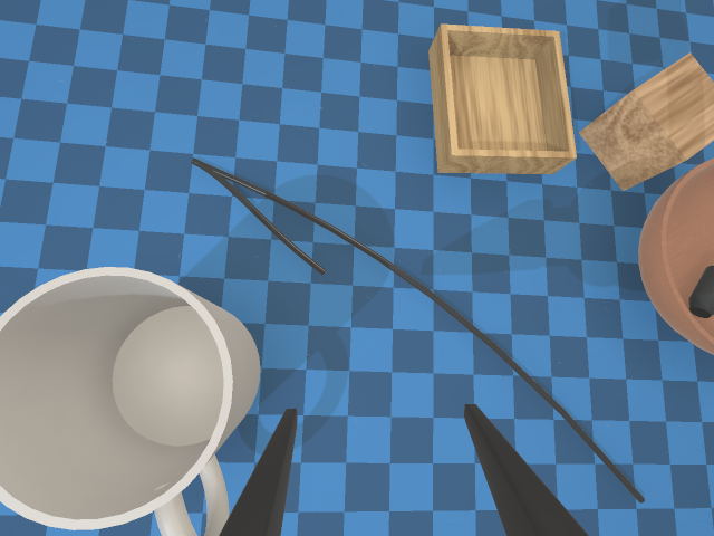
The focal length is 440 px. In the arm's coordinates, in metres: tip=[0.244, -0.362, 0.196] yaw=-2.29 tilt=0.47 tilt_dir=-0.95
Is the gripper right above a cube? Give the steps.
Cube: at (655, 124)
Where the gripper would land: (346, 386)
Gap right in the picture ~ 0.185 m
Gap up in the picture ~ 0.153 m
Picture right, in the arm's axes = (cos(yaw), sin(yaw)) = (cos(-2.29), sin(-2.29)) = (-0.659, -0.752)
Picture up, in the arm's axes = (-sin(yaw), cos(yaw)) = (0.752, -0.659)
Move = gap right * picture right + gap up * picture up = 0.185 * (-0.659, -0.752) + 0.153 * (0.752, -0.659) = (-0.007, -0.240) m
Target = tip + move = (0.244, -0.362) + (-0.007, -0.240) = (0.237, -0.602) m
Length of the move = sqrt((-0.007)**2 + (-0.240)**2) = 0.240 m
Lined up (within 0.02 m)? 0.240 >= 0.02, so no
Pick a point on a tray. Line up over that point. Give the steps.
Tray: at (500, 101)
Where the gripper would land: (346, 386)
Gap right in the picture ~ 0.111 m
Gap up in the picture ~ 0.193 m
Picture right, in the arm's axes = (cos(yaw), sin(yaw)) = (cos(-2.29), sin(-2.29)) = (-0.659, -0.752)
Picture up, in the arm's axes = (-sin(yaw), cos(yaw)) = (0.752, -0.659)
Move = gap right * picture right + gap up * picture up = 0.111 * (-0.659, -0.752) + 0.193 * (0.752, -0.659) = (0.072, -0.211) m
Target = tip + move = (0.244, -0.362) + (0.072, -0.211) = (0.316, -0.573) m
Length of the move = sqrt(0.072**2 + (-0.211)**2) = 0.223 m
Lined up already (within 0.02 m)? 0.223 >= 0.02, so no
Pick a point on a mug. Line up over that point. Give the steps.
Mug: at (119, 400)
Where the gripper would land: (346, 386)
Gap right in the picture ~ -0.126 m
Gap up in the picture ~ -0.003 m
Picture right, in the arm's axes = (cos(yaw), sin(yaw)) = (cos(-2.29), sin(-2.29)) = (-0.659, -0.752)
Picture up, in the arm's axes = (-sin(yaw), cos(yaw)) = (0.752, -0.659)
Move = gap right * picture right + gap up * picture up = -0.126 * (-0.659, -0.752) + (-0.003) * (0.752, -0.659) = (0.081, 0.097) m
Target = tip + move = (0.244, -0.362) + (0.081, 0.097) = (0.325, -0.265) m
Length of the move = sqrt(0.081**2 + 0.097**2) = 0.126 m
Lined up already (within 0.02 m)? 0.126 >= 0.02, so no
